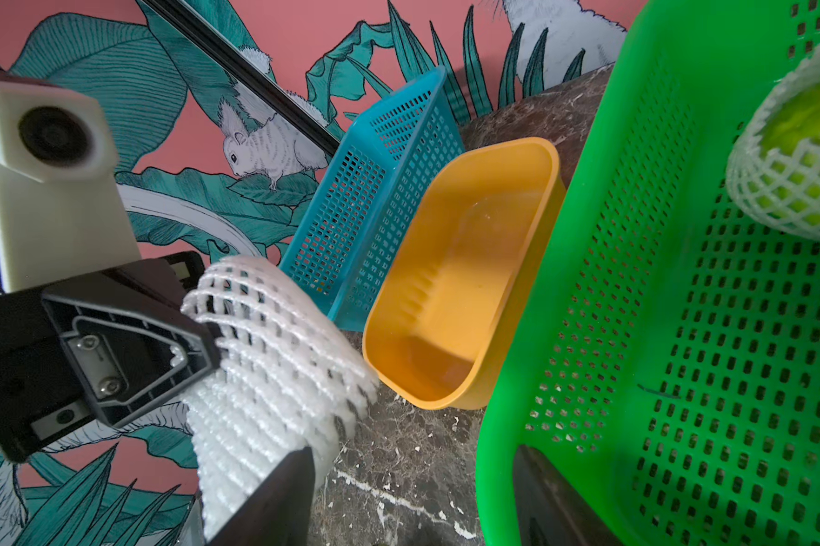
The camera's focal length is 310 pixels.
[request] how far is the green basket located at (680, 376) away from the gripper tips
Give it in centimetres. Spell it out.
[reply] Twenty centimetres
[request] The orange tub located at (447, 308): left or right of the hand?
[reply] Right
[request] How far in front of the tool tip does the orange tub located at (447, 308) sit along the approach axis, ignoring sideways offset, in centimetres? Spell it out.
[reply] Twenty-five centimetres
